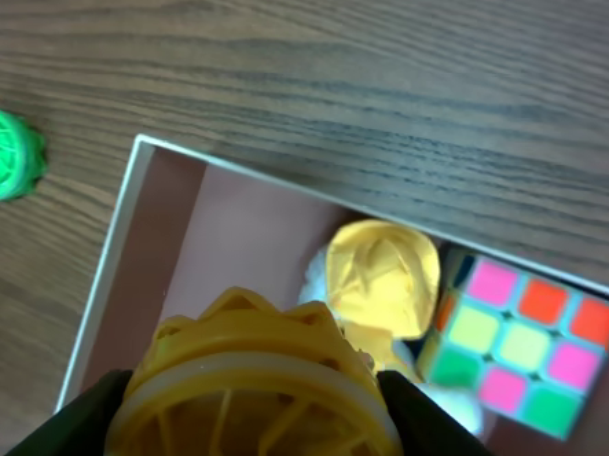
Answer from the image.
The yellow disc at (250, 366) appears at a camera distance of 6.8 centimeters.
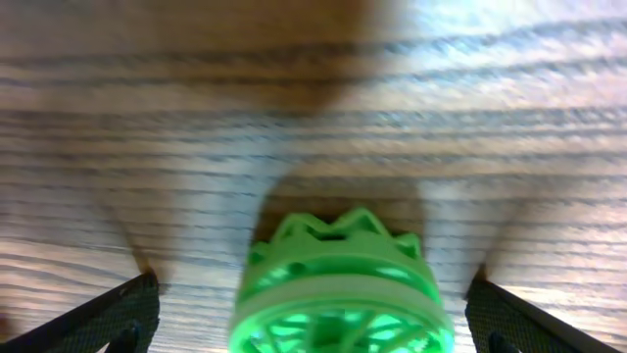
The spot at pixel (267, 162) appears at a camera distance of 7.1 centimeters.
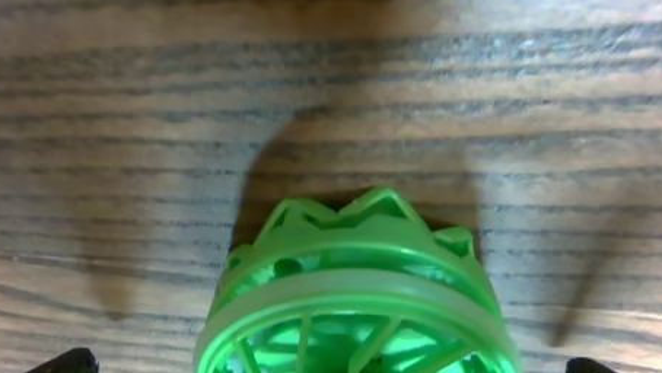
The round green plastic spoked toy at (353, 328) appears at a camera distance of 6.6 centimeters.
